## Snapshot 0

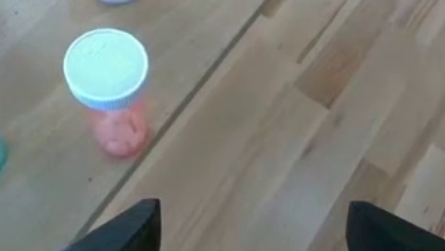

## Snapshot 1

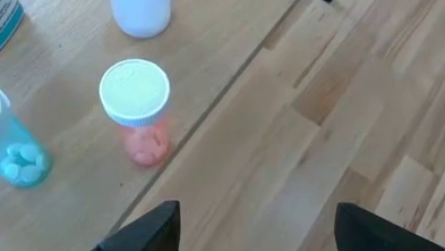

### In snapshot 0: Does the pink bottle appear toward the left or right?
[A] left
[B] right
A

